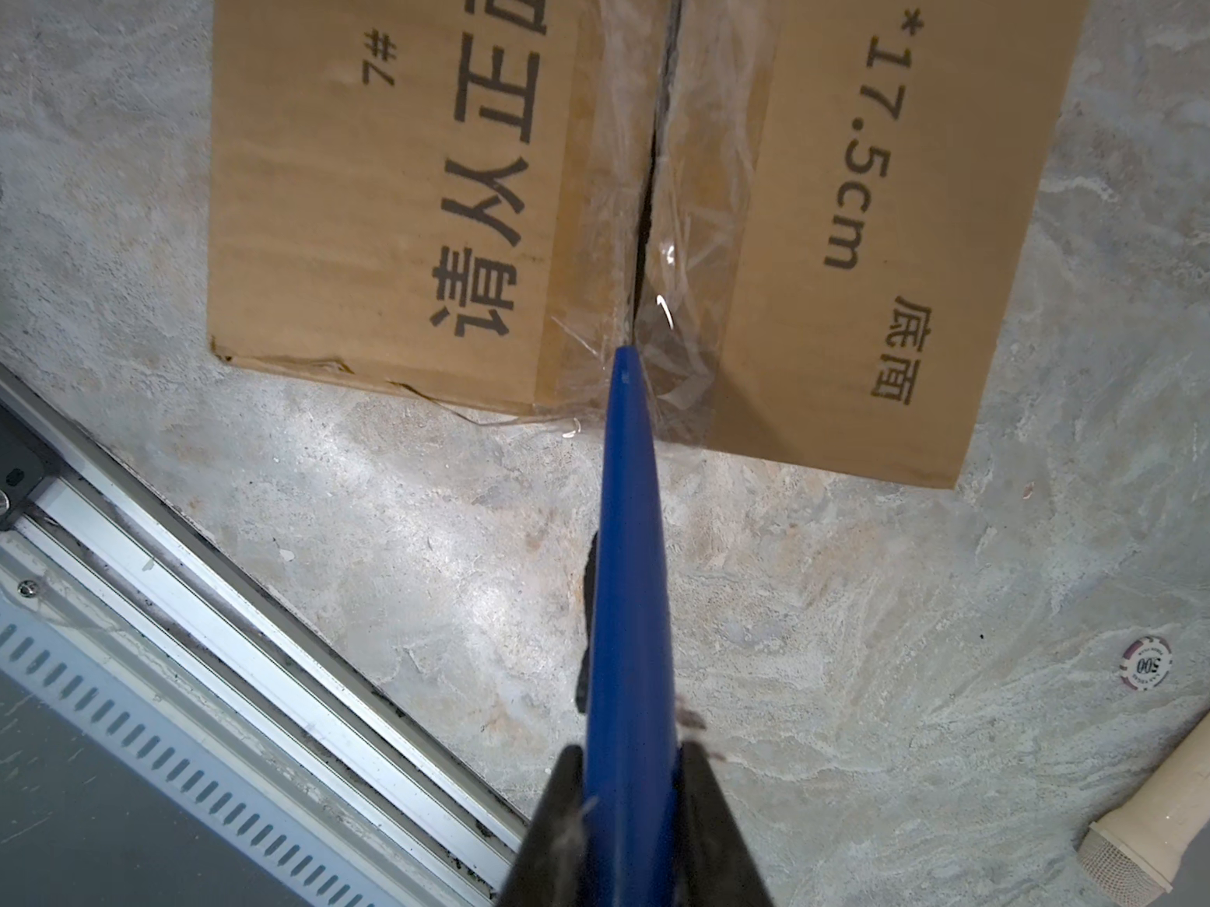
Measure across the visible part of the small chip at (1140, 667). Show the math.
Physical size ≈ 4.1 cm
Edges: (1126, 682), (1166, 642)
Size in pixels = √((1166 − 1126)² + (682 − 642)²) = 57 px
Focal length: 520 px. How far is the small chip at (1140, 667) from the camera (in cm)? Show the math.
Distance = focal length × physical size ÷ size in pixels = 520 × 4.1 ÷ 57 = 37.4 cm
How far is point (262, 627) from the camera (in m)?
0.326
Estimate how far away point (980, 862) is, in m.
0.417
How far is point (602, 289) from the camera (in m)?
0.137
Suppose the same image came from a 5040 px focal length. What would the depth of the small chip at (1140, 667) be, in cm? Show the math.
Distance = focal length × physical size ÷ size in pixels = 5040 × 4.1 ÷ 57 = 362.5 cm
